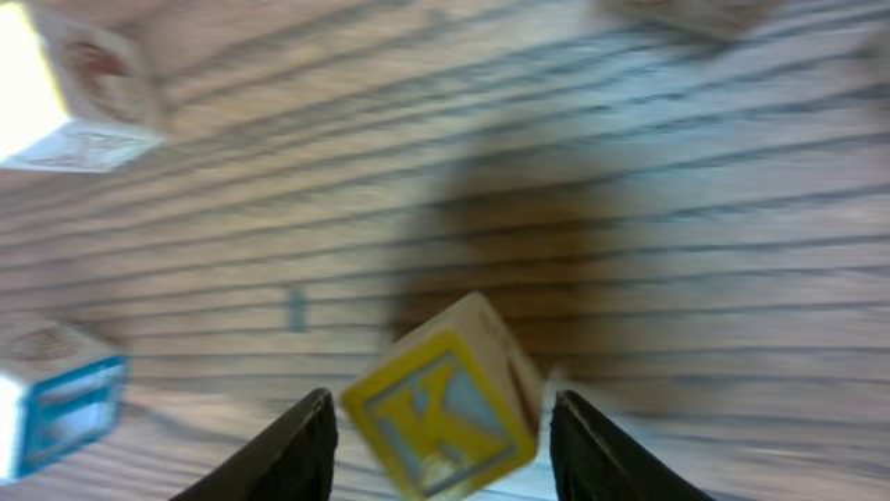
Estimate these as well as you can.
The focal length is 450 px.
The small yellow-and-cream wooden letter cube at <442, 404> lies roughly 0.3 inches from the fingertips.
